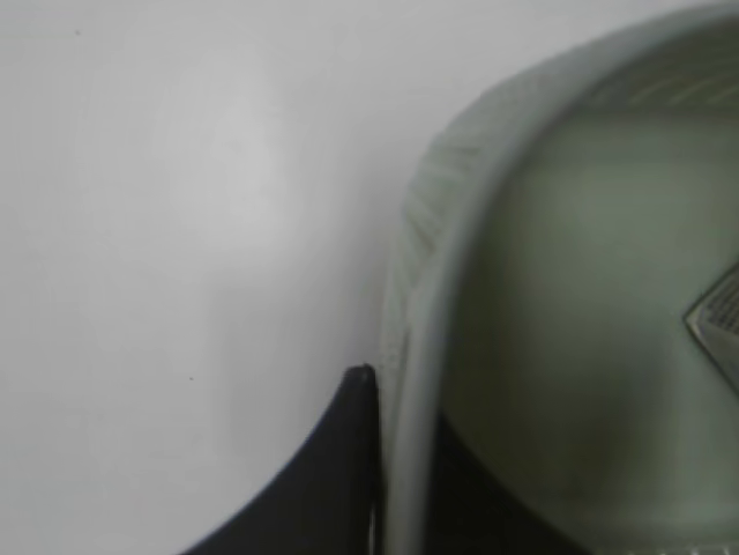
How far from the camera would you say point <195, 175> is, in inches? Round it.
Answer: It's about 9 inches away.
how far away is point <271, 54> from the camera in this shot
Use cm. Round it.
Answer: The camera is 21 centimetres from point <271, 54>.
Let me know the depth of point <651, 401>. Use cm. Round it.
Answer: It's roughly 19 centimetres from the lens.
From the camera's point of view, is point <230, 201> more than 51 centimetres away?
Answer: nope
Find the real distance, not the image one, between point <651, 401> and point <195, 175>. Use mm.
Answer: They're about 184 millimetres apart.
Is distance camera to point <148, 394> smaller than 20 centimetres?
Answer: nope
